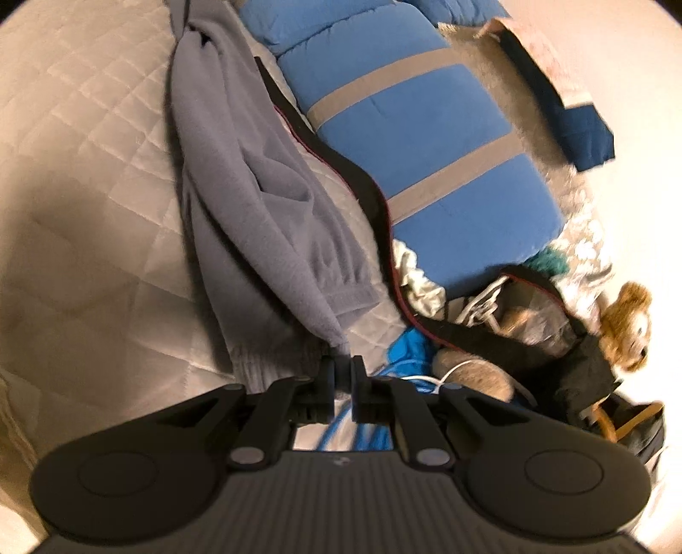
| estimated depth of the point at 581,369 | 36.3 cm |
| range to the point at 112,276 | 16.0 cm |
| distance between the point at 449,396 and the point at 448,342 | 37.8 cm |
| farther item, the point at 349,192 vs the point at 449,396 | the point at 349,192 |
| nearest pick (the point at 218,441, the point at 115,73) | the point at 218,441 |
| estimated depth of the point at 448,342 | 43.4 cm |
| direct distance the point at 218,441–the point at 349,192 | 44.2 cm |
